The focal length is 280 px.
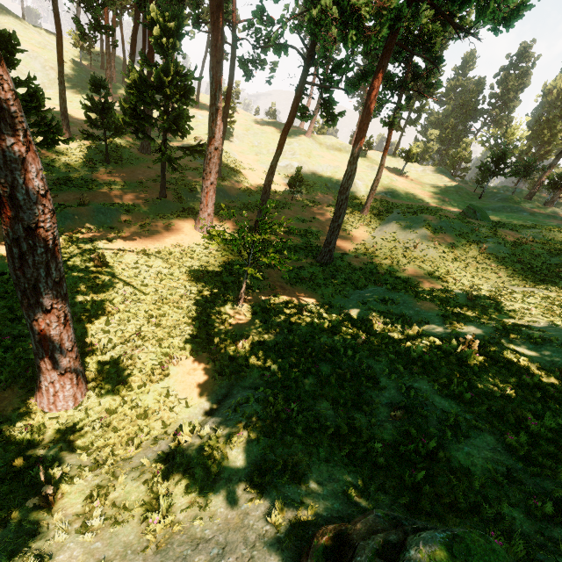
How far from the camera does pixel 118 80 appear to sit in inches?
2148

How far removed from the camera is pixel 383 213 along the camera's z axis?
3123 cm

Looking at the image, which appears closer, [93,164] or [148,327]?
[148,327]

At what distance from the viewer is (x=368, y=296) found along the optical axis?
15.0 m

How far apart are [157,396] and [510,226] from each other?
32.8m

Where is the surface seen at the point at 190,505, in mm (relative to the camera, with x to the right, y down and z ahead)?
(-1870, 4616, 5781)

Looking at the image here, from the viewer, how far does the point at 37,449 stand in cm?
709

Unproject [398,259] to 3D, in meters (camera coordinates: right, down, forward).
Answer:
(8.77, -1.61, 21.02)

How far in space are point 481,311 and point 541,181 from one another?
4488cm

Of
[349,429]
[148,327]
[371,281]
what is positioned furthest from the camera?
[371,281]

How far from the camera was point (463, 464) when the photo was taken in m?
6.39

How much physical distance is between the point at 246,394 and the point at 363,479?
410cm

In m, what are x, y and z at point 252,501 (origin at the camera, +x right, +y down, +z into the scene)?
(-0.57, 4.39, 5.58)

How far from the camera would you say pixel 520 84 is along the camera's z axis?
5716 cm

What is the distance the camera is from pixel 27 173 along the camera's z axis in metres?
5.32

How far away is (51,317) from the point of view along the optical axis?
6934mm

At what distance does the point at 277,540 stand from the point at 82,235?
17.4 metres

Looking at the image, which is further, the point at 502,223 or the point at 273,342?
the point at 502,223

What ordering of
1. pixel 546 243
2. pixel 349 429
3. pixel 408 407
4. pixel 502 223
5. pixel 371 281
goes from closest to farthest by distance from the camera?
pixel 349 429
pixel 408 407
pixel 371 281
pixel 546 243
pixel 502 223

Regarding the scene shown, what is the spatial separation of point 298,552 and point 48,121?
77.6 feet

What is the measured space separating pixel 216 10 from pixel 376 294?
15991 mm

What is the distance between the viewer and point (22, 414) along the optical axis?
782 cm
